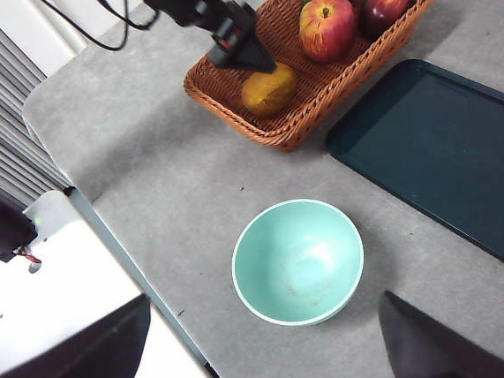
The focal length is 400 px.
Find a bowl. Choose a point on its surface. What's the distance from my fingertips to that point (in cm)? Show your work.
Where the fingertips would meet: at (267, 305), depth ≈ 12.3 cm
Bowl: at (297, 261), depth ≈ 41.0 cm
Ahead = object depth - fingertip depth = 41.0 - 12.3 = 28.7 cm
Right of the fingertips ≈ 3.3 cm
Down from the fingertips ≈ 2.4 cm
Distance = √(ahead² + right² + down²) = √(28.7² + 3.3² + 2.4²) = 29.0 cm
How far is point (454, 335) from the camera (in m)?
0.093
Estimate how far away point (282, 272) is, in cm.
40.9
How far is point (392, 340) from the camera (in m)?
0.111
